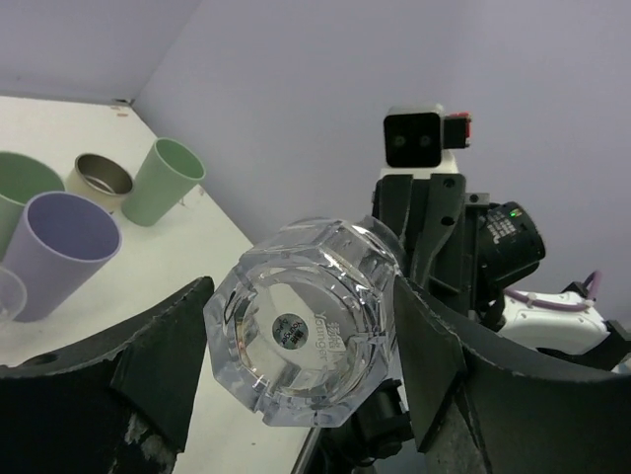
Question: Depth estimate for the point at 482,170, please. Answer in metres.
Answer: Approx. 0.710 m.

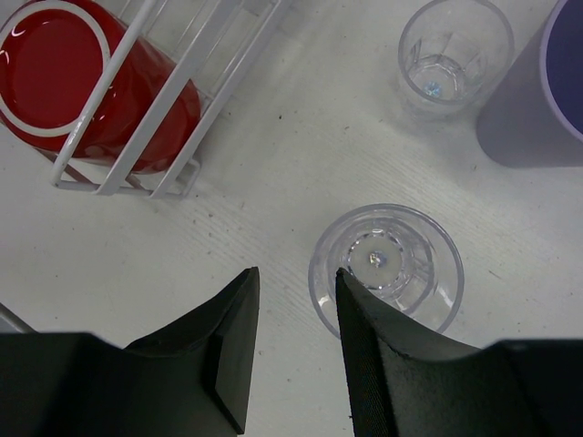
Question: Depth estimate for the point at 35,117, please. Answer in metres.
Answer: Approx. 0.184 m.

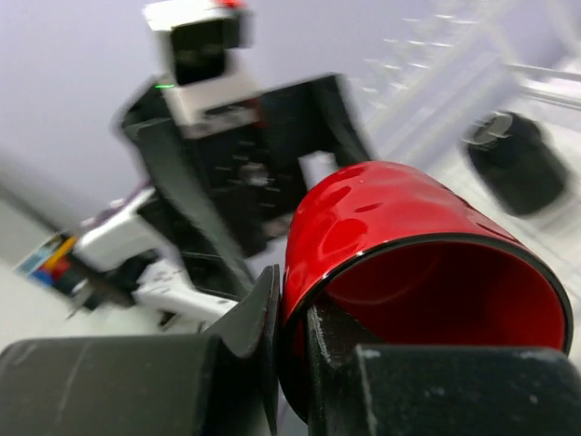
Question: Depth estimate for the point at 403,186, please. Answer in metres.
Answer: Approx. 0.122 m.

